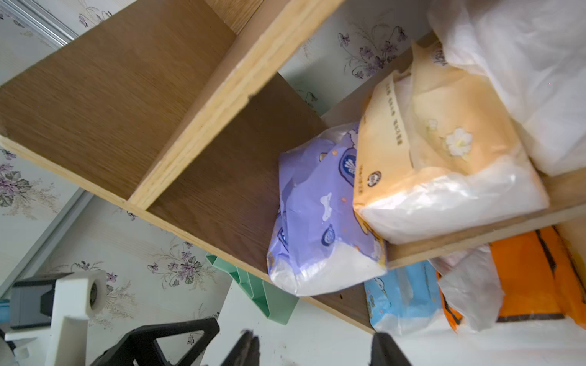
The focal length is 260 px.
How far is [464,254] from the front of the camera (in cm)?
19.6

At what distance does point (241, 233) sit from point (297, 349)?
0.294 m

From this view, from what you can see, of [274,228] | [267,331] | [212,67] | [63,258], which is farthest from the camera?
[63,258]

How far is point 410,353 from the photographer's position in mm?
286

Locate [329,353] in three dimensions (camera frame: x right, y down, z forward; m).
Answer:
(0.055, 0.236, 0.365)

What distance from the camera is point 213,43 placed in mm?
300

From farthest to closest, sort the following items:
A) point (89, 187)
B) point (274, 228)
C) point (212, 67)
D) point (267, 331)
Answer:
point (267, 331) > point (212, 67) > point (274, 228) > point (89, 187)

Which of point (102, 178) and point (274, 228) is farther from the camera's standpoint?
point (274, 228)

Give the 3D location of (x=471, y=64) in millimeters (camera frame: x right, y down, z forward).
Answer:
(100, -62, 142)

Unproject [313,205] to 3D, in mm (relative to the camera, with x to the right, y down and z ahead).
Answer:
(16, 17, 195)

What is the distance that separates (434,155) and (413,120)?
0.027m

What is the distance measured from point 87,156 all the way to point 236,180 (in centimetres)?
10.6

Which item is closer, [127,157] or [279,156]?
[127,157]

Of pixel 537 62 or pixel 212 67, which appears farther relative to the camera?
pixel 212 67

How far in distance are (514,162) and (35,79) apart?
0.873 ft

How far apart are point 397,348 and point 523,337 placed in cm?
18.4

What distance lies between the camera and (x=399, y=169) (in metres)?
0.151

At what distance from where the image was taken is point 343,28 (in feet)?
1.487

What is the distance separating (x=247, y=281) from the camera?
579mm

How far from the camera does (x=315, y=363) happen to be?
0.374 meters

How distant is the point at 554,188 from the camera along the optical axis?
0.129 metres

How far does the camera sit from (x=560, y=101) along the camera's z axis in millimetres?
109

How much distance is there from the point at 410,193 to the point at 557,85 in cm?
7.7
